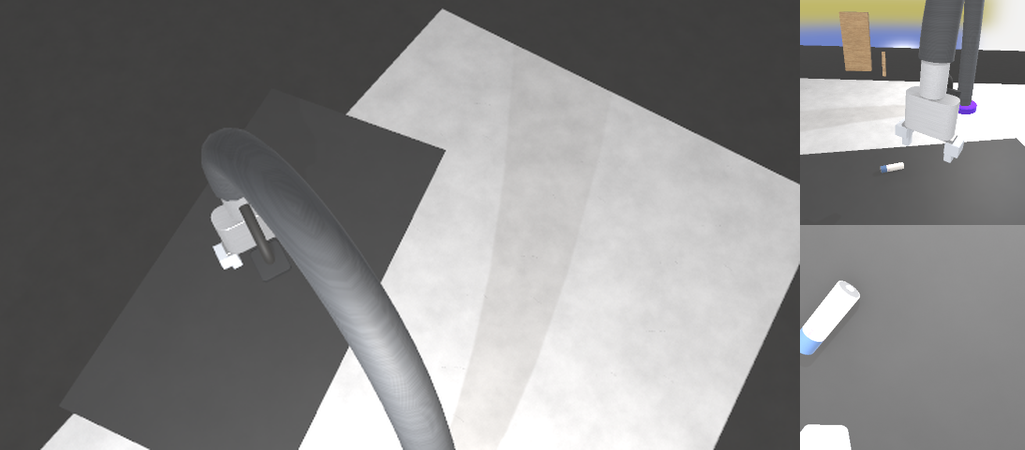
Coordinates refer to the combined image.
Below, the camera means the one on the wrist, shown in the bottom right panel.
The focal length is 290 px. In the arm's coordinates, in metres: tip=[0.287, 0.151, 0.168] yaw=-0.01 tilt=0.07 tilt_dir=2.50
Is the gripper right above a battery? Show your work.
Battery: at (825, 317)
Spot straight below the gripper: (969, 342)
Gap right in the picture ≈ -0.082 m
Gap up in the picture ≈ 0.017 m
Picture right, in the arm's axes = (cos(yaw), sin(yaw)) = (cos(-0.01), sin(-0.01)) = (1.000, -0.010)
Picture up, in the arm's axes = (-sin(yaw), cos(yaw)) = (0.010, 1.000)
Move = gap right × picture right + gap up × picture up = -0.082 × (1.000, -0.010) + 0.017 × (0.010, 1.000) = (-0.082, 0.018) m
Target = tip + move = (0.287, 0.151) + (-0.082, 0.018) = (0.205, 0.169) m
Distance to move = √((-0.082)² + 0.018²) = 0.084 m
Lined up (within 0.02 m)? 0.084 ≥ 0.02, so no
